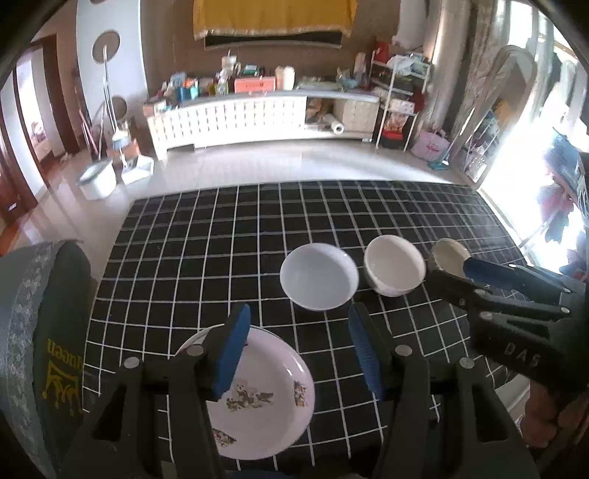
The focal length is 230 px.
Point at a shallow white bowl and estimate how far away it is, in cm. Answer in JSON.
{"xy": [318, 276], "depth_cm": 36.5}
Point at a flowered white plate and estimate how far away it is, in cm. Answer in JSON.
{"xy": [264, 398], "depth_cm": 24.1}
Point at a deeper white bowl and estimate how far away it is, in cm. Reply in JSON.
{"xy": [393, 271], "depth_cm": 37.8}
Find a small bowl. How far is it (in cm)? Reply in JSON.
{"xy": [447, 254], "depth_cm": 38.9}
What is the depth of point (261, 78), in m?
1.16
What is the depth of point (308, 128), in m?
1.55
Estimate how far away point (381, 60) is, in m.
1.23
